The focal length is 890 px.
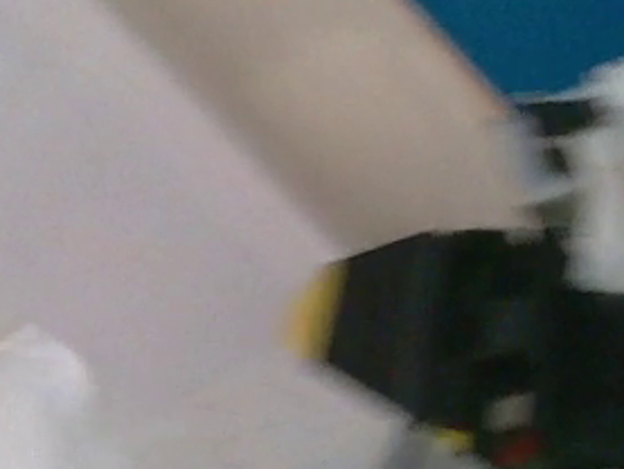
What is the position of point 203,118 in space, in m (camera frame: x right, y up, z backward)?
(-0.074, 0.078, -0.600)

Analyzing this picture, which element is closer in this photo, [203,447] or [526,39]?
[203,447]

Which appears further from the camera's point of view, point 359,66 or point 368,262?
point 359,66

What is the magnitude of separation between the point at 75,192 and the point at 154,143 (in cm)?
7.9

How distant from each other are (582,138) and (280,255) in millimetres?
305

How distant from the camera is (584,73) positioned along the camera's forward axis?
1.877 feet

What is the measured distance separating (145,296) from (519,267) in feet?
0.880

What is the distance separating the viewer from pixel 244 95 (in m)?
0.661

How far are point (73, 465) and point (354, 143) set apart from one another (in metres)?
0.333

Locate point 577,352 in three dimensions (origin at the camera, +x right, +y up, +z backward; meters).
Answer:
(0.075, -0.034, -0.264)

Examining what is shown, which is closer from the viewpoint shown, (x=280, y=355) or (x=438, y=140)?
(x=280, y=355)

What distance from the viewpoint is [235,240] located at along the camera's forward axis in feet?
1.836

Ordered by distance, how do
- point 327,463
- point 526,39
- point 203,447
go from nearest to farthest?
point 203,447
point 327,463
point 526,39

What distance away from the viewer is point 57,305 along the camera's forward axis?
0.445m

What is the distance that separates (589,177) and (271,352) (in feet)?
0.903

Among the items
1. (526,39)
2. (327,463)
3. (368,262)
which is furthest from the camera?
(526,39)

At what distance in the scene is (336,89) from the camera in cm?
63.5

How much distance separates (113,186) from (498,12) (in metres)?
0.260

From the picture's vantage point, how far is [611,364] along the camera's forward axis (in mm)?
260

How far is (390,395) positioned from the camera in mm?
271

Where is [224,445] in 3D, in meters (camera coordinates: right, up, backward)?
(-0.048, -0.114, -0.473)

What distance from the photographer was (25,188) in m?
0.469

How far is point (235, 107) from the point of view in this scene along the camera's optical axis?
634 mm
